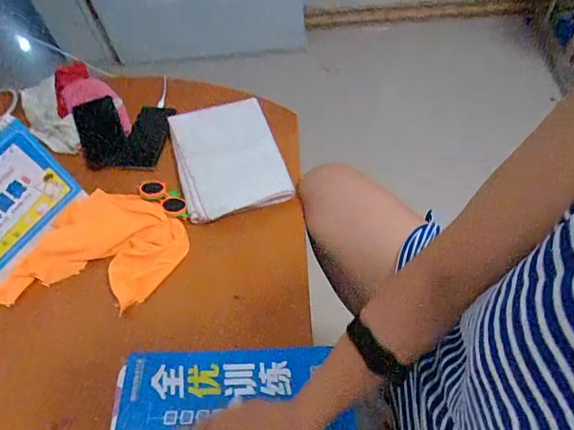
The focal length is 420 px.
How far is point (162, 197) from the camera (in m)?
0.71
